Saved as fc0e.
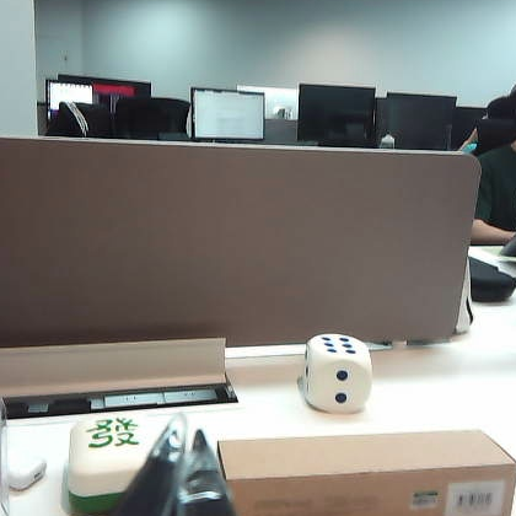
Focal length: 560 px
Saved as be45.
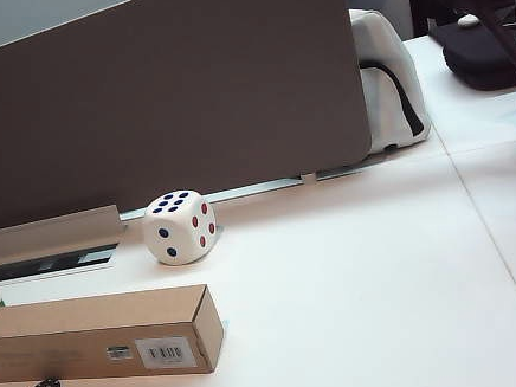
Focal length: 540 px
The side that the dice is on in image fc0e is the right.
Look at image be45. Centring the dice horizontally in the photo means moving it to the right.
